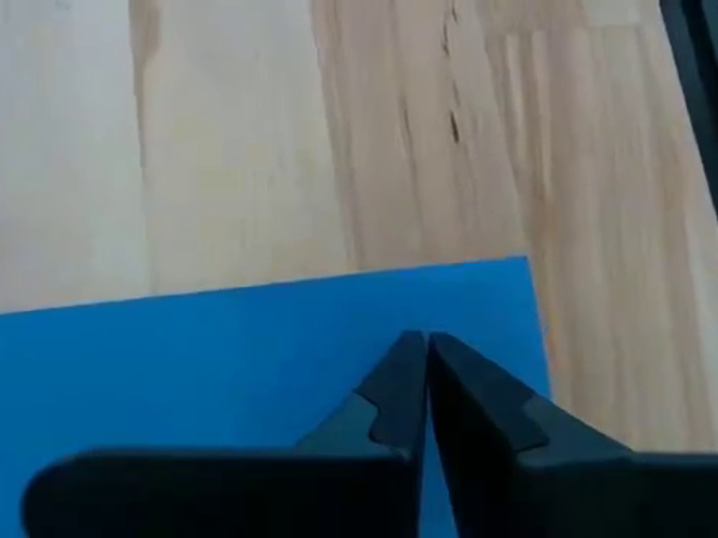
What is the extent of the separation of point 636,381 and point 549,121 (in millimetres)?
71

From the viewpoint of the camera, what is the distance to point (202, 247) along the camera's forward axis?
11.2cm

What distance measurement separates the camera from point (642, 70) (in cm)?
13.5

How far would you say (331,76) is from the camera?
12.3cm

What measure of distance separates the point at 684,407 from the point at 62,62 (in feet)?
0.571

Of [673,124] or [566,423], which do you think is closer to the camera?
[566,423]

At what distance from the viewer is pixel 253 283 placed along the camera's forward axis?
4.38 inches

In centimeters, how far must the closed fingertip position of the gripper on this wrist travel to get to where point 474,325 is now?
1.6

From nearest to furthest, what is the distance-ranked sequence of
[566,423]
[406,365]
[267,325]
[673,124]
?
1. [566,423]
2. [406,365]
3. [267,325]
4. [673,124]

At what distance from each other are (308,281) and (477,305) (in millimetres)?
39

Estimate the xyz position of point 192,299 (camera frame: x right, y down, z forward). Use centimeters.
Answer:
(-3.6, 0.7, 10.7)

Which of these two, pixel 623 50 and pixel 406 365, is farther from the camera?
pixel 623 50

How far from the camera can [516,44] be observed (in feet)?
0.432

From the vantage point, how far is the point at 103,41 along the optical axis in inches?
4.61

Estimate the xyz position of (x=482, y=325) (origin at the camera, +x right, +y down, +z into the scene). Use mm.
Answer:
(28, 13, 110)

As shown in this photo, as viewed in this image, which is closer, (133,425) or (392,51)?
(133,425)

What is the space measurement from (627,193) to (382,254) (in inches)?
2.74

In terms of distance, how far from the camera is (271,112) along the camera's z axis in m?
0.119

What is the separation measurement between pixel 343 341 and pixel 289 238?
28mm

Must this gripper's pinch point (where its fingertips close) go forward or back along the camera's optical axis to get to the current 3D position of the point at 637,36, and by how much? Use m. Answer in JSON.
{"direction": "forward", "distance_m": 0.028}

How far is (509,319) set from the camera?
11.0cm

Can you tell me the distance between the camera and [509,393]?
0.073 meters

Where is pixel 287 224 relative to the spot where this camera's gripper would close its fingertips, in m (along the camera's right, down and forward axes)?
(-0.029, -0.031, 0.006)

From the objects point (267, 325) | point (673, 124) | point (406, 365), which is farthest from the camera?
point (673, 124)

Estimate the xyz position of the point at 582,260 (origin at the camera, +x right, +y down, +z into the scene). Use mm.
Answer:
(57, -2, 123)

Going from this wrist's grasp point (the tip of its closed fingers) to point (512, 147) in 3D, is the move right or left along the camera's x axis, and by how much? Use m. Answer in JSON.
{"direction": "right", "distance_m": 0.028}

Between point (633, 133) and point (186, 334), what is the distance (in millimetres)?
127
